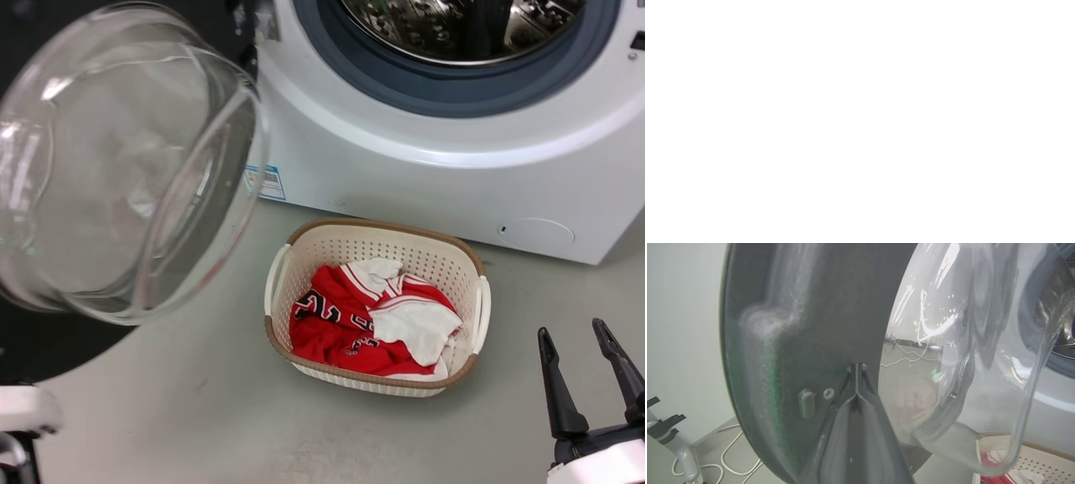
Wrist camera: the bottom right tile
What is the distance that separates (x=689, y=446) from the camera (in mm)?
606

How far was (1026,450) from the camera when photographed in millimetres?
392

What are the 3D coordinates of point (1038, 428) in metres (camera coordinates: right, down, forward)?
(0.490, 0.191, 0.419)

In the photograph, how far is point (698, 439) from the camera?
688 mm

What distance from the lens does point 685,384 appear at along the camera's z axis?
24.03 inches

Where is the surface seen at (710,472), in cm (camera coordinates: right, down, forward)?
(-61.2, 46.7, 63.9)

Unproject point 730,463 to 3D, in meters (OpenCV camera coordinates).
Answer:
(-0.548, 0.441, 0.672)

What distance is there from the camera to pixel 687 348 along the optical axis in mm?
601

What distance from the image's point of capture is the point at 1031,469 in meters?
0.403

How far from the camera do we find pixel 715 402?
72.6 centimetres

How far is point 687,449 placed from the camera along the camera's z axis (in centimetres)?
58.8

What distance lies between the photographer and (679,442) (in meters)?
0.583
